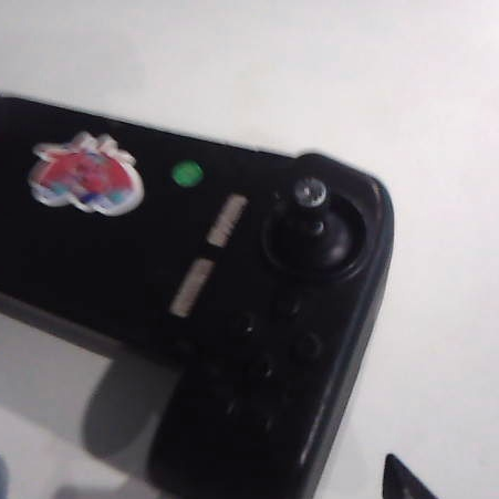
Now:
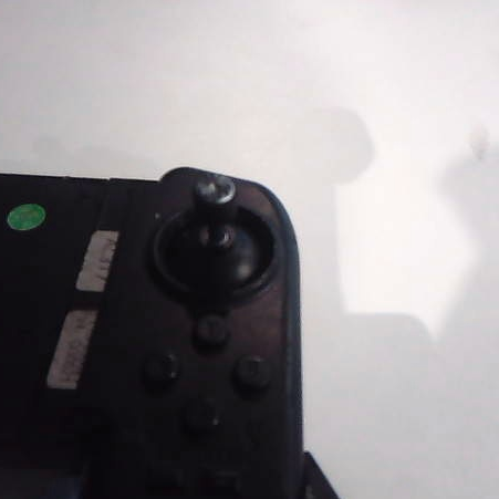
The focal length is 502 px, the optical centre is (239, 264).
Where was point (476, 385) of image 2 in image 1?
out of view
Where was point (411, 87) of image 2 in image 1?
out of view
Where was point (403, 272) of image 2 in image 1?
out of view
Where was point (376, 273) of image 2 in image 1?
out of view
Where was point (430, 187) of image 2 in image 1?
out of view
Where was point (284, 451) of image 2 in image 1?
on the gripper
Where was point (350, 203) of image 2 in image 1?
out of view
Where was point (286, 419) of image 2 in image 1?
on the gripper
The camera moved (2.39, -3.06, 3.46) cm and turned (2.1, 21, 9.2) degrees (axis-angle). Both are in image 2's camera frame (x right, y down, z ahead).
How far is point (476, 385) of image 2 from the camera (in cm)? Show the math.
Same point in image 1: out of view, so can't triangulate
Depth ≈ 15.0 cm
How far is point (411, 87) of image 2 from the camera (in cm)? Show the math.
Same point in image 1: out of view, so can't triangulate
Depth ≈ 21.3 cm
